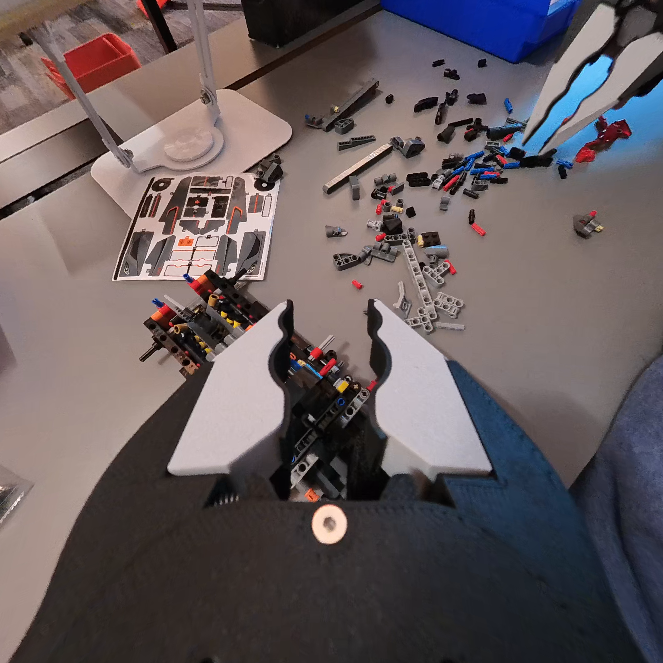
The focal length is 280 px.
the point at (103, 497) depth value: 0.057 meters.
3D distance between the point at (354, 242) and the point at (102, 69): 2.138 meters.
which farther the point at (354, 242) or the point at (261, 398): The point at (354, 242).
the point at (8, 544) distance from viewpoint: 0.201 meters.
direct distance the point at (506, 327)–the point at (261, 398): 0.235 meters.
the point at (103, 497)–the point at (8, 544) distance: 0.265 meters.
